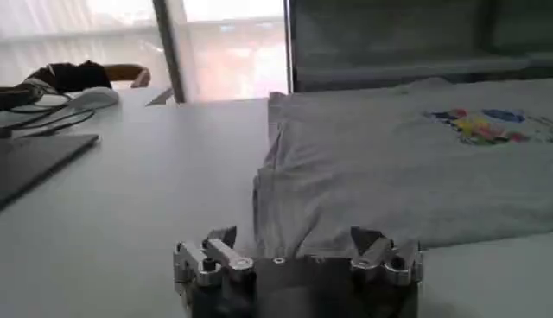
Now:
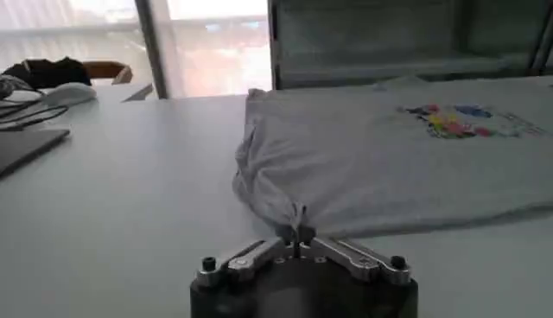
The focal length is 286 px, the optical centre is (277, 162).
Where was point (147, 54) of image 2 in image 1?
[164, 56]
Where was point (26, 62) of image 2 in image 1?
[50, 66]
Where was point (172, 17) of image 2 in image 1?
[188, 19]
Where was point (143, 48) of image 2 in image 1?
[160, 50]
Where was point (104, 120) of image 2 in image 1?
[129, 124]
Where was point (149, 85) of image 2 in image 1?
[170, 89]
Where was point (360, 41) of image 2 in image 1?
[377, 41]
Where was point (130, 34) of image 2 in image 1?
[146, 36]
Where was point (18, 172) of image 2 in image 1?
[54, 177]
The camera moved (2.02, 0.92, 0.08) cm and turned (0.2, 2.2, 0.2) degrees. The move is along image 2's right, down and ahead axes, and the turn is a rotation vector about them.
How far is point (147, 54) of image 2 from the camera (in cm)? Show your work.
In image 1: (164, 56)
Lens distortion: small
With the camera's turn undone = (164, 56) rotated by (-0.2, -2.2, -0.2) degrees = (151, 56)
Disparity in x = 151 - 147 = 4 px, too small to triangulate
Estimated depth: about 165.8 cm
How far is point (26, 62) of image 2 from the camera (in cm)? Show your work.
In image 1: (50, 66)
Lens distortion: small
With the camera's turn undone = (50, 66) rotated by (-0.2, -2.2, -0.2) degrees = (31, 65)
Disparity in x = 31 - 26 = 5 px, too small to triangulate
Estimated depth: about 139.4 cm
